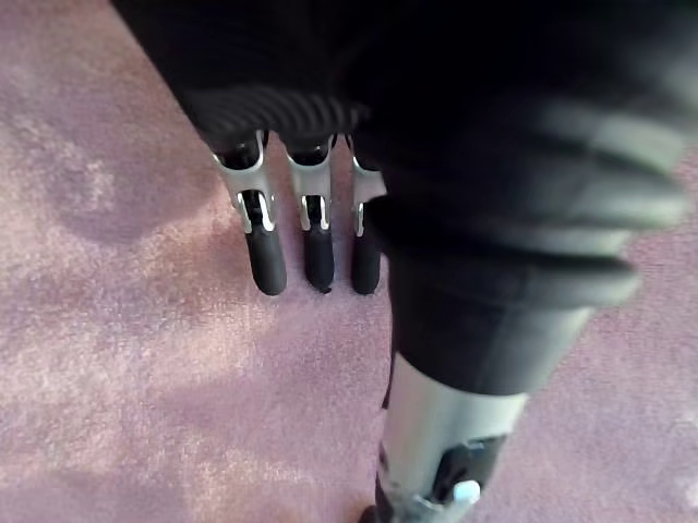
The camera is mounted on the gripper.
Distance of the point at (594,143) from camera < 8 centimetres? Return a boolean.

True

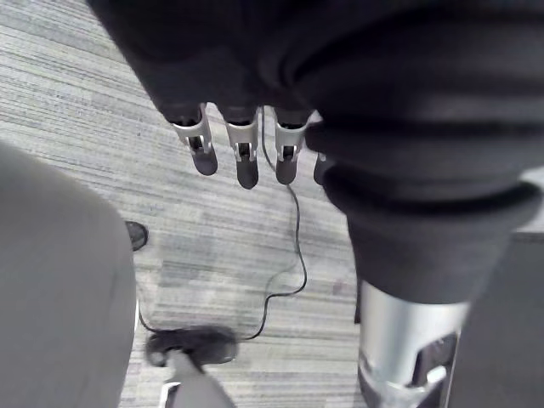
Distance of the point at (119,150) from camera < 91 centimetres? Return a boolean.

True

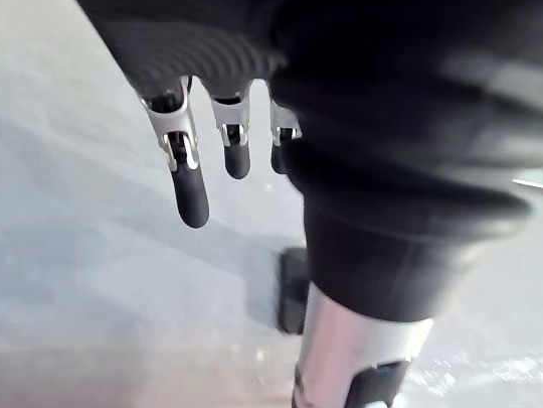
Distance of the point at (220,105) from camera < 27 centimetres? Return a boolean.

True

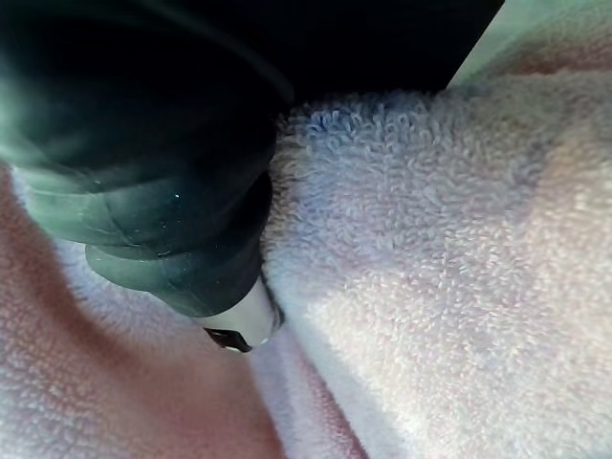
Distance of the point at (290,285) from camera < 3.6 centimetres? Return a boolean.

False

